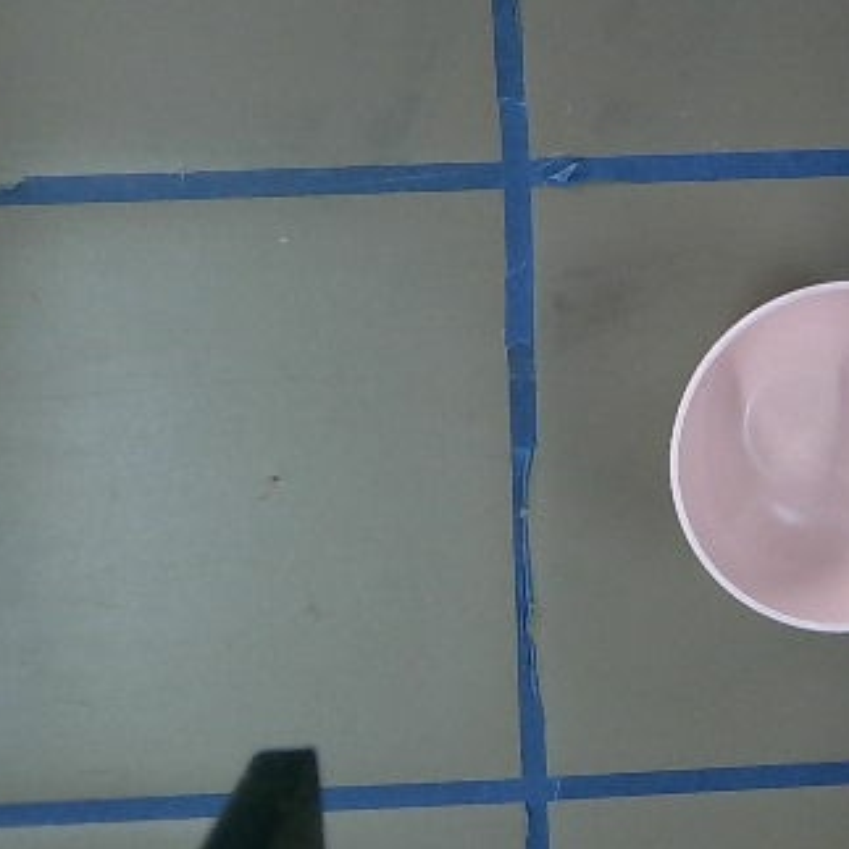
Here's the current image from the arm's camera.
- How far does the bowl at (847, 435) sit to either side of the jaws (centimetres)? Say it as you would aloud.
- Eight centimetres right
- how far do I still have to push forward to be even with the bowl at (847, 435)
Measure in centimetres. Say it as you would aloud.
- Twenty-nine centimetres
